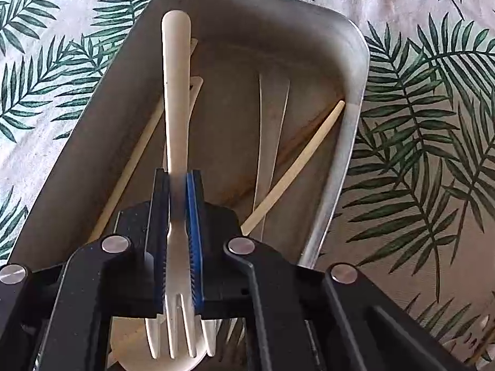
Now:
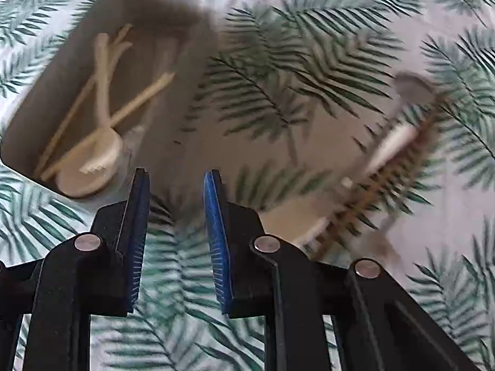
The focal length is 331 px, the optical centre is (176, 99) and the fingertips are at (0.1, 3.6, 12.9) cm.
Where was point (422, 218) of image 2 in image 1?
out of view
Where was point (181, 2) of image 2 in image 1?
[306, 27]
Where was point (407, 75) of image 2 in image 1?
out of view
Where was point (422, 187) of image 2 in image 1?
out of view
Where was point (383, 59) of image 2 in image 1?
out of view
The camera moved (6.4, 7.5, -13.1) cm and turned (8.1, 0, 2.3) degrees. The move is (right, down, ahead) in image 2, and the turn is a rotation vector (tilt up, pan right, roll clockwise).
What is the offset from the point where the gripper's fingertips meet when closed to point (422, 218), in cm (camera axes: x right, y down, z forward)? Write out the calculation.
In image 1: out of view, so can't triangulate
Estimated depth ≈ 17.6 cm
Right of the camera ≈ 17.5 cm
Down from the camera ≈ 8.4 cm
Offset = (right, down, depth) - fingertips = (17.5, 8.4, 17.6) - (0.1, 3.6, 12.9) = (17.4, 4.8, 4.7) cm
Between the fingers? no
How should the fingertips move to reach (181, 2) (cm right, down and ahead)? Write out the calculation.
In image 1: (306, 27)
Lens distortion: large, but it mostly cancels out here
Corrected for the turn = (306, 27) rotated by (-8.1, 0, -2.3) degrees = (301, 70)
Disparity in x = 301 - 181 = 120 px
Pixels from centre = 301 - 176 = 125 px
Depth = (focal length * move right - pixels from centre * move ahead) / disparity = (331 * 6.4 - 125 * (-13.1)) / 120 = (2118.4 - (-1637.5)) / 120 = 3755.9 / 120 = 31.3 cm
Right of the camera ≈ 0.5 cm
Down from the camera ≈ -9.4 cm
Offset = (right, down, depth) - fingertips = (0.5, -9.4, 31.3) - (0.1, 3.6, 12.9) = (0.4, -13.0, 18.4) cm
Between the fingers? no
